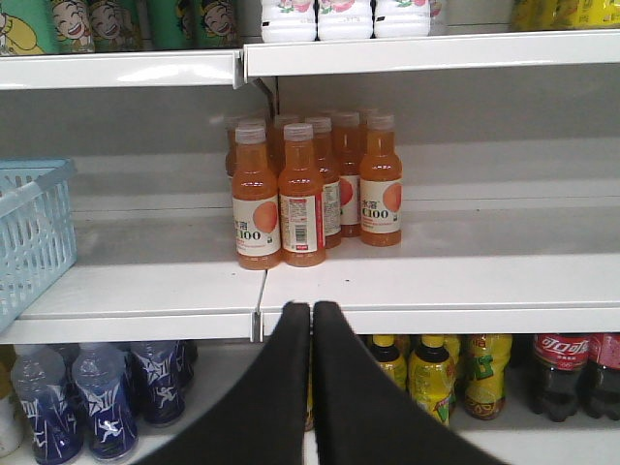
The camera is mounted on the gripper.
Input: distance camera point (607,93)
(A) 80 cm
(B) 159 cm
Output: A
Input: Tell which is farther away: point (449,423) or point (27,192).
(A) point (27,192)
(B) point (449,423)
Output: B
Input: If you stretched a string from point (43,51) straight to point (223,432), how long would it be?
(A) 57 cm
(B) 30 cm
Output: A
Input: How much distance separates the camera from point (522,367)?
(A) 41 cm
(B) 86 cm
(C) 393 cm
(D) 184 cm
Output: B
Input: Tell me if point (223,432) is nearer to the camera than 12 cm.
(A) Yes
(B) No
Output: A
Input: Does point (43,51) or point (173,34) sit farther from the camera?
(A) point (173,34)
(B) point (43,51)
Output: A
